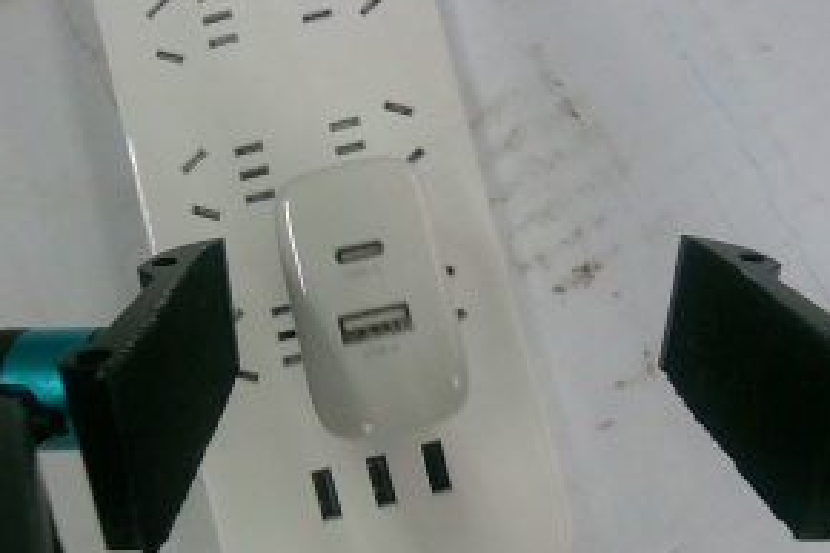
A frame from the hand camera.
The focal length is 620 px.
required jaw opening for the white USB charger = 3.8 centimeters
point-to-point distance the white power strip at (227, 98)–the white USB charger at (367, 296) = 6.3 centimeters
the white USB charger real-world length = 6.8 centimeters
